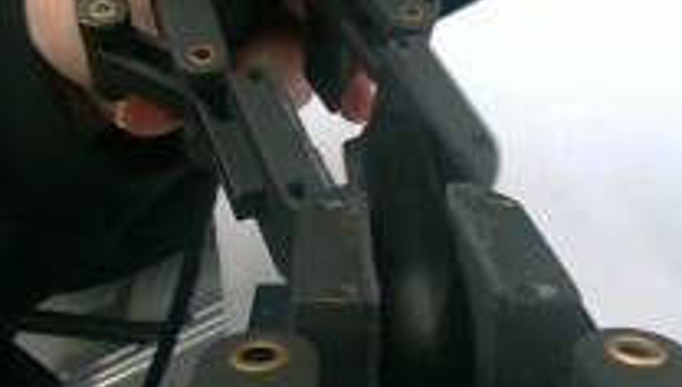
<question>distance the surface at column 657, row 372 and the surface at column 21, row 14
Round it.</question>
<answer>They're about 10 inches apart.</answer>
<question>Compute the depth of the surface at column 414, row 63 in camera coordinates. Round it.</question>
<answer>Close to 6 inches.</answer>
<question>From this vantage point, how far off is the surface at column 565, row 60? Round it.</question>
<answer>I'd say 17 inches.</answer>
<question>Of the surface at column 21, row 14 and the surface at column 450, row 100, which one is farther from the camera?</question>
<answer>Farther: the surface at column 21, row 14</answer>
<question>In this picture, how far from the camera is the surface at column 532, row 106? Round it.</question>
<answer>About 16 inches from the camera.</answer>
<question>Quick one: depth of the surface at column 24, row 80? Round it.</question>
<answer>10 inches from the camera.</answer>
